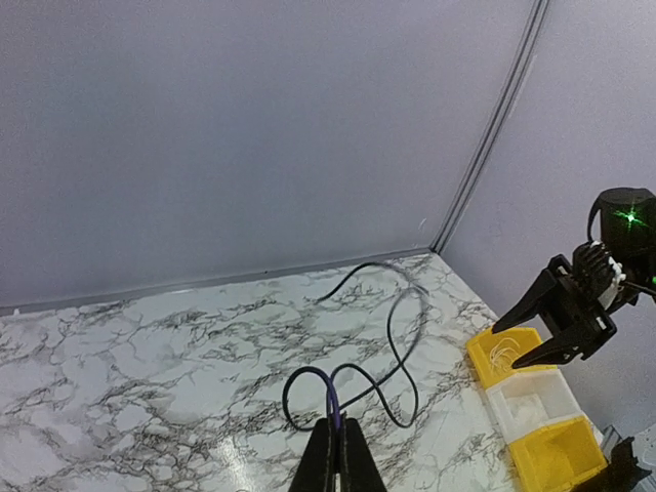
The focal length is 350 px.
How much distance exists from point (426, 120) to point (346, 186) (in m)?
0.23

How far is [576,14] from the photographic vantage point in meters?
0.55

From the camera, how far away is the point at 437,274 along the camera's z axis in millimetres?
910

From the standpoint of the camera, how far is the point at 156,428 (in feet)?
1.35

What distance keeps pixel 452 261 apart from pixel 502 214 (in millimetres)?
228

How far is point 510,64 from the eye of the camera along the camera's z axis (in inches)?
28.00

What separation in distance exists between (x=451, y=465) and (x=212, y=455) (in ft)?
1.22

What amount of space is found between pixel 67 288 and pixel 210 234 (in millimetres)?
313

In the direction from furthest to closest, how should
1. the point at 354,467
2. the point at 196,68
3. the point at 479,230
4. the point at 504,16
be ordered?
the point at 479,230 > the point at 504,16 > the point at 196,68 > the point at 354,467

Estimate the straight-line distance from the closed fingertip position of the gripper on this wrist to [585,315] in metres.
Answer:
0.28

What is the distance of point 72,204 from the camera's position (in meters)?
0.45

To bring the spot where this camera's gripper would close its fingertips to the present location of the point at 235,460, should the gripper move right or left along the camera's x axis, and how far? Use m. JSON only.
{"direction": "left", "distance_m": 0.139}

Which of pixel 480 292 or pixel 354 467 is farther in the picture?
pixel 480 292

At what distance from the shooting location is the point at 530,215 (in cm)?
77.7

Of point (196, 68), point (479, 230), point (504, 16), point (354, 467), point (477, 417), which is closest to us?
point (354, 467)

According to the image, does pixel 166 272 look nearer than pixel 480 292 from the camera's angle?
Yes

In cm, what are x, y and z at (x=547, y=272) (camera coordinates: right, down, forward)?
(20.6, 1.8, 29.1)

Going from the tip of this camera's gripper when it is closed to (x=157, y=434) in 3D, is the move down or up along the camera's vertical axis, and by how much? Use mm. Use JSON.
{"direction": "down", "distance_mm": 205}

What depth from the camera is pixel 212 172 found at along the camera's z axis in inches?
21.85

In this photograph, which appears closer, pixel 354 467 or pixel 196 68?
pixel 354 467

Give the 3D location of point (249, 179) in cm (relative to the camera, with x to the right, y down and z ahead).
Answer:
(-15.2, -13.1, 60.0)

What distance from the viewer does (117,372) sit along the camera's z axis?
0.46 meters

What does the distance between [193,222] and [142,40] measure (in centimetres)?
33.1

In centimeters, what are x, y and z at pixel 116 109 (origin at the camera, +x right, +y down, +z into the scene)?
(-31.6, -20.9, 40.5)

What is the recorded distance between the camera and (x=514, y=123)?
2.537 ft

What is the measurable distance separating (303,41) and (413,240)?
0.64m

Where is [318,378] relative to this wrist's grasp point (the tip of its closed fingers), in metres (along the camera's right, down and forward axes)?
(-0.028, 0.160, 0.471)
